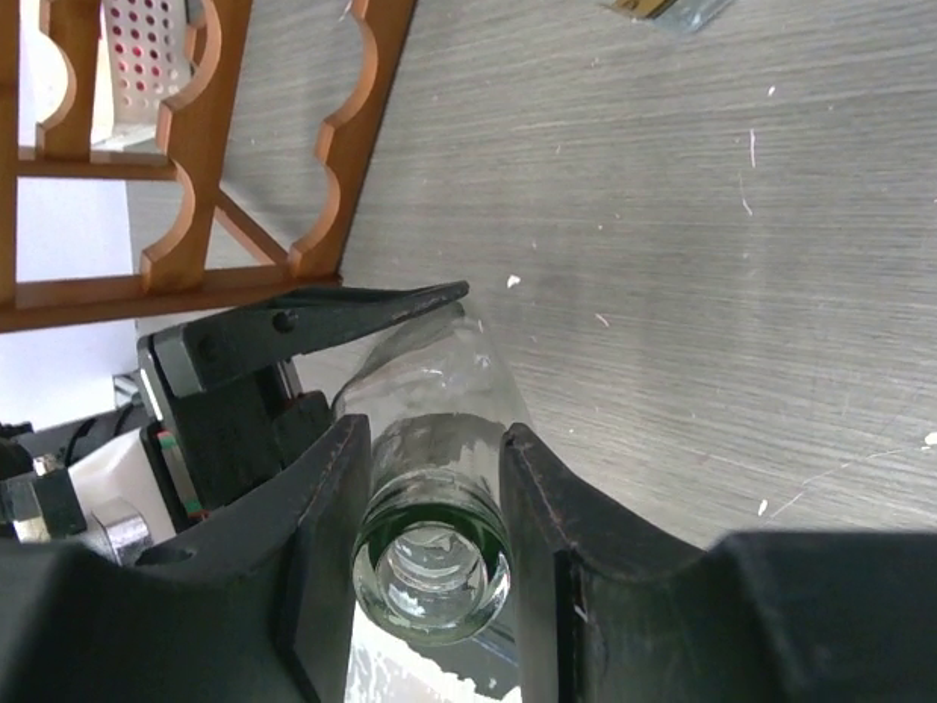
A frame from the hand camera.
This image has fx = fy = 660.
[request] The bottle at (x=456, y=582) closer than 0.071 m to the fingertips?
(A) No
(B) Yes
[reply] (B) Yes
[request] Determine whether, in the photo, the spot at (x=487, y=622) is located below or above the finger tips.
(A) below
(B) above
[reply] (A) below
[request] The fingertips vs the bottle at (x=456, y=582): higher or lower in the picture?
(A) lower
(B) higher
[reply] (B) higher
